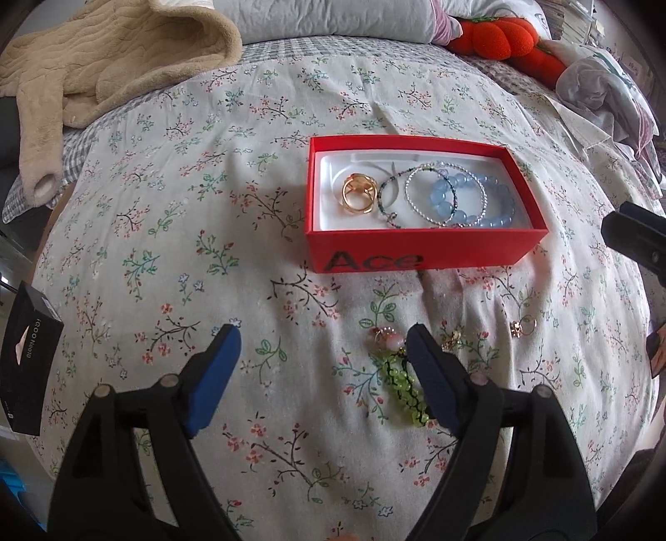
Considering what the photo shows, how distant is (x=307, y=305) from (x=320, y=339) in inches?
1.00

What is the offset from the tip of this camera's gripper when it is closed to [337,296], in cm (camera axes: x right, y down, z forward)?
(1.2, -1.0, 5.3)

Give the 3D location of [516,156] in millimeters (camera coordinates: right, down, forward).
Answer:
(259, -140, 245)

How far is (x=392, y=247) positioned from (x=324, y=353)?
0.082 metres

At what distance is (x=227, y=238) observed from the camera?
0.675ft

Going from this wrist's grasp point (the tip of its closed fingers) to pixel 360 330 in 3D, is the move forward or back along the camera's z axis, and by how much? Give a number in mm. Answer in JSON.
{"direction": "forward", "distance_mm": 41}

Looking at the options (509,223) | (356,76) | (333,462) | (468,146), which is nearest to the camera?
(333,462)

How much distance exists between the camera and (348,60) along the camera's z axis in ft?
1.046

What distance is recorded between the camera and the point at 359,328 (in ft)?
0.566

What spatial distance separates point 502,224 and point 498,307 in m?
0.063

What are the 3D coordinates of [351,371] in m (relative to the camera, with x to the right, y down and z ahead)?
(0.019, 0.071, 0.154)

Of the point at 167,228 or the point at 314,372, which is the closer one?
the point at 314,372

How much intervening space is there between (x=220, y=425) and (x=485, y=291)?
214 millimetres

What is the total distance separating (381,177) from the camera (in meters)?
0.190

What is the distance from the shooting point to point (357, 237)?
5.81 inches

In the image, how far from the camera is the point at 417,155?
0.613 ft

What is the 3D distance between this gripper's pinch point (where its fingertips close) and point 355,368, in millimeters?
48

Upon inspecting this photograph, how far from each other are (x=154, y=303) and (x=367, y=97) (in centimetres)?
37.5

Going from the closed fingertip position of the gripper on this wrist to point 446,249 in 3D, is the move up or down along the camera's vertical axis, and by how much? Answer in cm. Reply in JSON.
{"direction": "up", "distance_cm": 4.3}

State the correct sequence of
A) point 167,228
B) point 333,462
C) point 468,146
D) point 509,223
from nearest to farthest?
point 333,462 < point 509,223 < point 468,146 < point 167,228

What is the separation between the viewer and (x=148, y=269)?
194 millimetres

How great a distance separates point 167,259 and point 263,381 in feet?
0.444

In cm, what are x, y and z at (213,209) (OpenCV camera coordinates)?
(-10.1, -4.9, 22.1)

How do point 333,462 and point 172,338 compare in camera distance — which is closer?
point 333,462

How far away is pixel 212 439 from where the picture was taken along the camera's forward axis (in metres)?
0.130

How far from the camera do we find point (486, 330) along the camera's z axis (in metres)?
0.154
